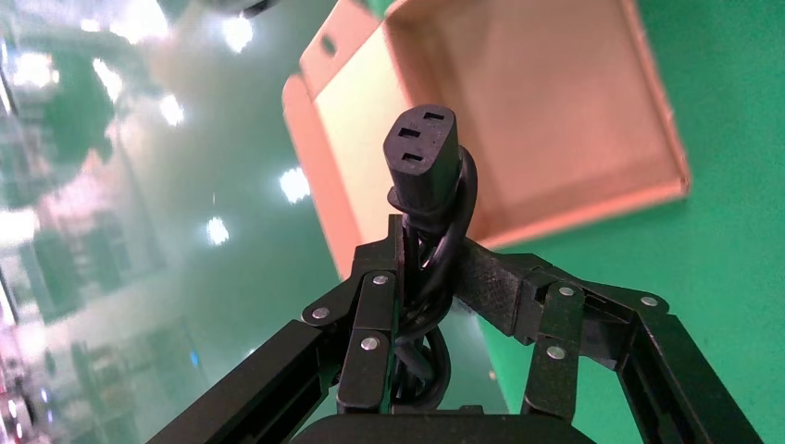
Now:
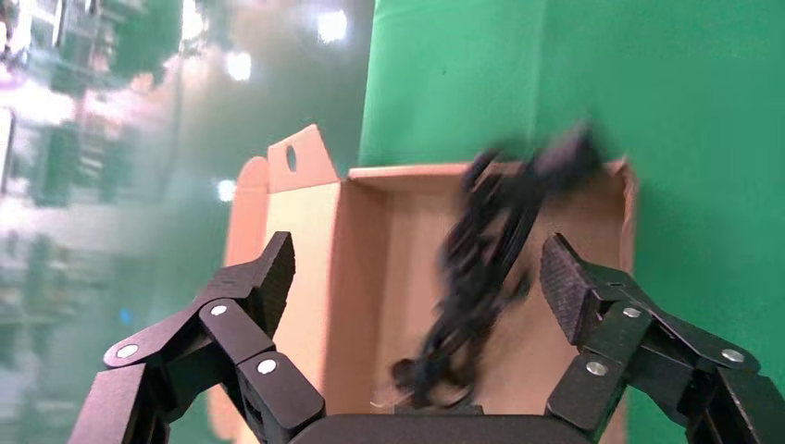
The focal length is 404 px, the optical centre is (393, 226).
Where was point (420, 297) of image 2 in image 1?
[479, 79]
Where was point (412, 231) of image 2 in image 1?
[453, 39]
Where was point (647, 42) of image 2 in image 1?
out of view
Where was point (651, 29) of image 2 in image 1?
out of view
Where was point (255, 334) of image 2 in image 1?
on the gripper
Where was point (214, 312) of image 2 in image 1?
on the gripper
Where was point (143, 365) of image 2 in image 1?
on the gripper
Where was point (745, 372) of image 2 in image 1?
on the gripper
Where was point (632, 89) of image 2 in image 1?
out of view
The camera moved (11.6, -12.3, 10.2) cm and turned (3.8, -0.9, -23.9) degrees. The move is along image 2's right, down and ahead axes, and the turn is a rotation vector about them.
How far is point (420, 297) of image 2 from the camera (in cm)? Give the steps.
Same point in image 1: (479, 79)
Lens distortion: small
With the camera's turn undone = (479, 79) rotated by (-3.8, 0.9, 23.9) degrees = (530, 155)
Disparity in y = 155 − 297 = -142 px
Pixels from centre = 155 − 226 = -71 px
Depth = (focal length × move down − pixels from centre × move ahead) ÷ disparity = (404 × (-12.3) − (-71) × 10.2) ÷ (-142) = (-4969.2 − (-724.2)) ÷ (-142) = -4245 ÷ (-142) = 29.9 cm
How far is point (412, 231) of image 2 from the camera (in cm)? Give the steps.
Same point in image 1: (453, 39)
Lens distortion: small
With the camera's turn undone = (453, 39) rotated by (-3.8, 0.9, 23.9) degrees = (522, 110)
Disparity in y = 110 − 231 = -121 px
Pixels from centre = 110 − 226 = -116 px
Depth = (focal length × move down − pixels from centre × move ahead) ÷ disparity = (404 × (-12.3) − (-116) × 10.2) ÷ (-121) = (-4969.2 − (-1183.2)) ÷ (-121) = -3786 ÷ (-121) = 31.3 cm
